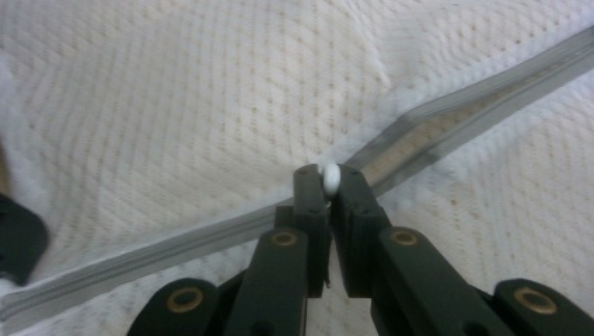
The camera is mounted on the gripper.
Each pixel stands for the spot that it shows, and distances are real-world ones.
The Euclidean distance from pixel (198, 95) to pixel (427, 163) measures 10.4cm.
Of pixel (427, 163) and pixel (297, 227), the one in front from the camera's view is pixel (297, 227).
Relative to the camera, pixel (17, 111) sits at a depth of 13.9cm.
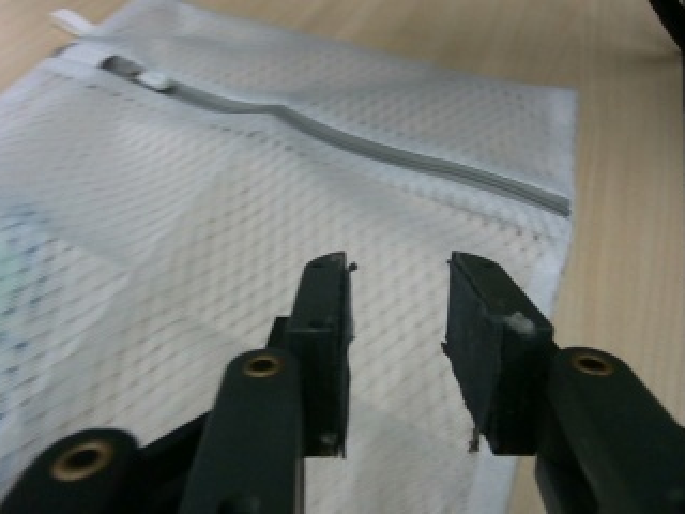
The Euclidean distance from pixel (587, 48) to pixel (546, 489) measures 29.4cm.
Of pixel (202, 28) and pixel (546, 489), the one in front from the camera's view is pixel (546, 489).
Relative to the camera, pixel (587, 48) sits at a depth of 27.9cm.
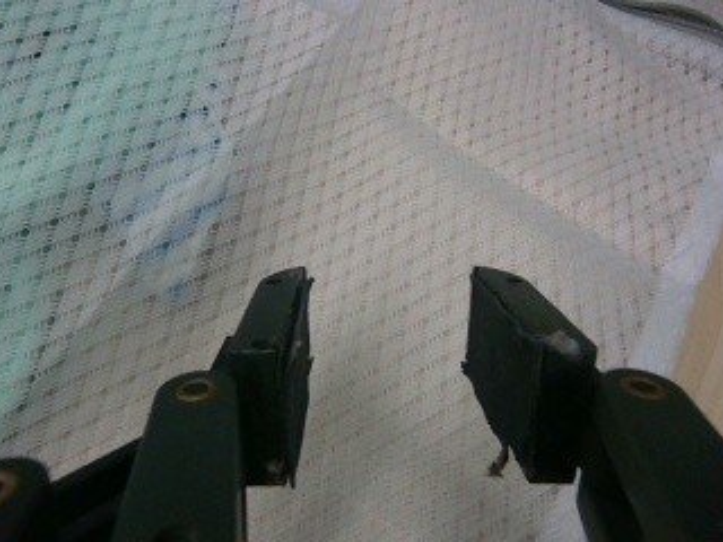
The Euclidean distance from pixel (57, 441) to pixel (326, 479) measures 7.2cm.
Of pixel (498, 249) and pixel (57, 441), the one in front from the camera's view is pixel (57, 441).
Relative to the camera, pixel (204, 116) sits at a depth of 16.9cm.
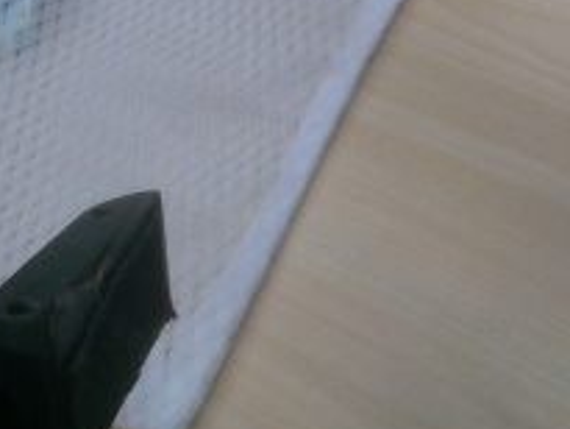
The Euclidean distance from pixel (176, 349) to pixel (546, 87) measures 13.8cm.
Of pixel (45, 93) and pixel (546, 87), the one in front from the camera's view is pixel (546, 87).
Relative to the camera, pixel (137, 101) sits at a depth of 21.3cm.
